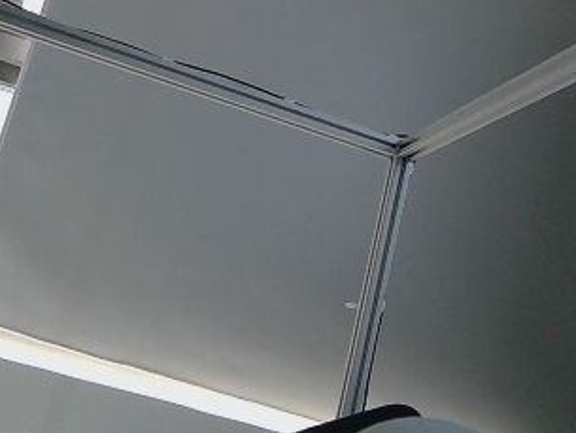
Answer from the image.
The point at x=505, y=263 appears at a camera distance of 2.90 meters.
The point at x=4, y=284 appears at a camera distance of 2.39 meters.
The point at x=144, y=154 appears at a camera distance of 2.55 meters.
